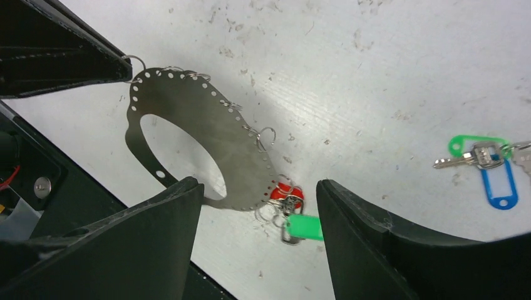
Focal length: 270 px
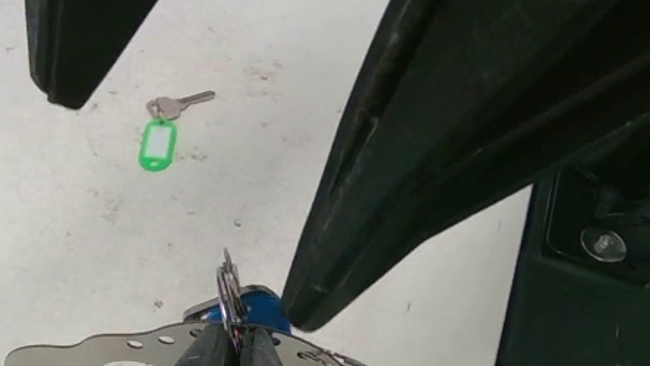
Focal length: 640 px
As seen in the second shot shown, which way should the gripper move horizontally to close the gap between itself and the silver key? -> left
